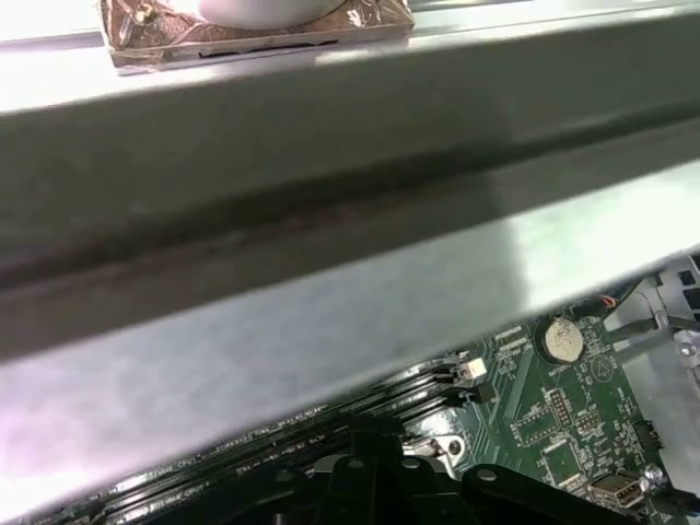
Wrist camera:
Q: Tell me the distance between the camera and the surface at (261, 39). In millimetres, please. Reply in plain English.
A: Depth: 216 millimetres.
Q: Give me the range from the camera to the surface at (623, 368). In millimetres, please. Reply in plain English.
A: It's about 225 millimetres away.
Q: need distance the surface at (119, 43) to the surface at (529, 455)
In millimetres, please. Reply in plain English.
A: Approximately 261 millimetres.
